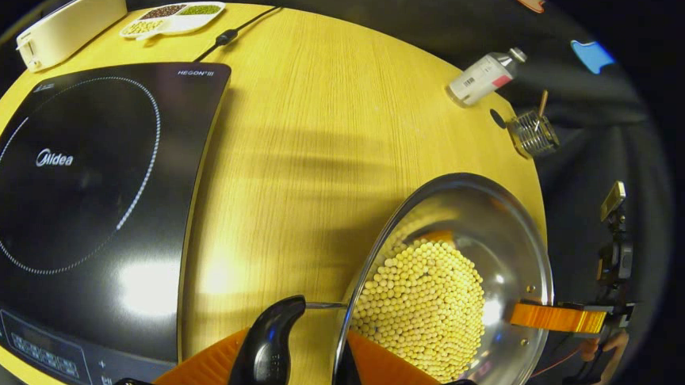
In the comparison between the spot at pixel (352,51) and the spot at pixel (168,53), the closer to the camera is the spot at pixel (168,53).
The spot at pixel (225,344) and the spot at pixel (352,51) are 44 cm apart.
Taking depth into account, the spot at pixel (441,288) and the spot at pixel (168,53) are 44 cm apart.
Judging by eye, the spot at pixel (177,259) is 13 cm from the camera.
